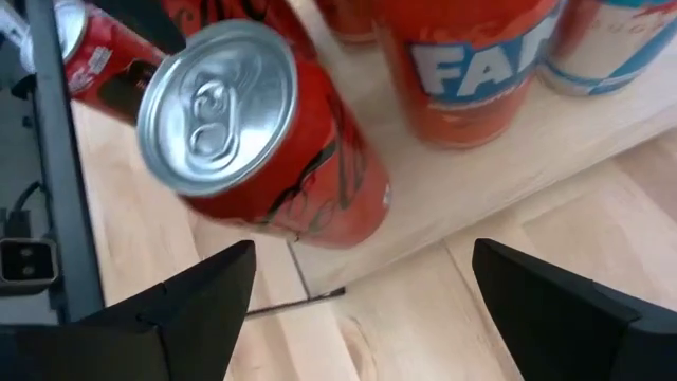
Prompt: Depth reading at the spot at pixel 530,280? Report lengths in millimetres.
Response: About 80 mm.

Prompt: Depth reading at the spot at pixel 279,343? Report lengths in millimetres.
Response: About 246 mm.

Prompt: Depth reading at the spot at pixel 128,168? Report lengths in millimetres.
Response: About 334 mm.

Prompt: Depth reading at the spot at pixel 306,311? Report lengths in millimetres.
Response: About 246 mm.

Prompt: Depth reading at the spot at pixel 512,100? Report lengths in millimetres.
Response: About 144 mm.

Prompt: Depth reading at the spot at pixel 639,142? Report lengths in millimetres.
Response: About 171 mm.

Prompt: depth of the spot at pixel 296,220
Report lengths in millimetres.
Response: About 118 mm.

